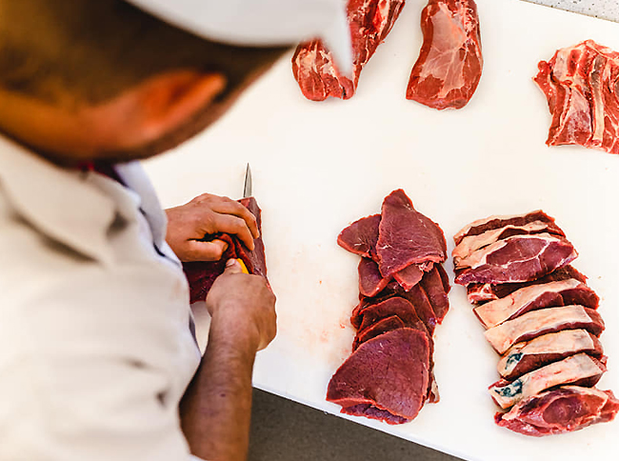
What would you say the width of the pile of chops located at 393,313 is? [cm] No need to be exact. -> 13
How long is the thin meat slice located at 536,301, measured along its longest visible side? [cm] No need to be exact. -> 17
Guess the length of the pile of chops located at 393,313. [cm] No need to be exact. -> 33
